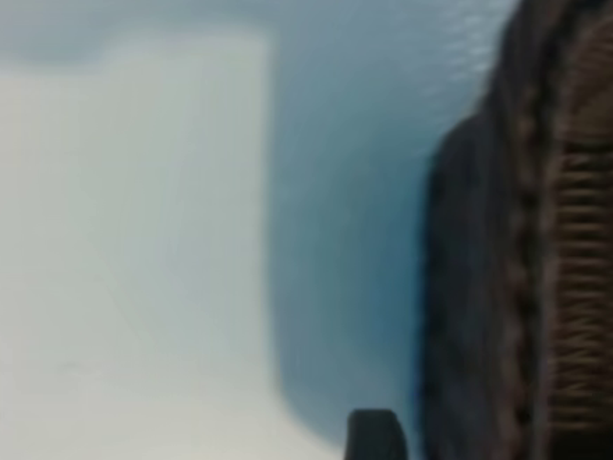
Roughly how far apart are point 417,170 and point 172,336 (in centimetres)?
11.0

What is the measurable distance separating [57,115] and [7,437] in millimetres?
108

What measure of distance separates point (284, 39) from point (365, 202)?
0.066 m

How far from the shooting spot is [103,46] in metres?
0.231

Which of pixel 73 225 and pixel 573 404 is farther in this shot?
pixel 573 404

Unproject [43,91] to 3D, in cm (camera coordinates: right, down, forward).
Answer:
(-8.3, -4.4, 22.6)

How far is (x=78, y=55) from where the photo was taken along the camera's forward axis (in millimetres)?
228

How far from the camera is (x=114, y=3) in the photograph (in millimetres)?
231

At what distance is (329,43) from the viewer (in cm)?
25.8

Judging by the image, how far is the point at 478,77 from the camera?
28.0 centimetres

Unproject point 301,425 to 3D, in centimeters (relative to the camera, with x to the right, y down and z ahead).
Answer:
(-0.2, 7.4, 27.5)

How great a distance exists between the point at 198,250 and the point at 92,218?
1.46 inches

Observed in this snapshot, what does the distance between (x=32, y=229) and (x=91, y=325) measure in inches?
1.48

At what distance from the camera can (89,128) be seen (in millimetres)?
233

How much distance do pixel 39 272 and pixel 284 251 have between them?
0.276 ft

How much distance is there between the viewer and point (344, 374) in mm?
277

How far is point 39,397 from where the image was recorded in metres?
0.240

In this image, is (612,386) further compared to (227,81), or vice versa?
(612,386)

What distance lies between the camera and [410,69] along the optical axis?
26.9cm

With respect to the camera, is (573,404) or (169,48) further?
(573,404)

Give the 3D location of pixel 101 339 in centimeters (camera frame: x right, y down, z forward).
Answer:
(-6.9, 3.7, 24.3)
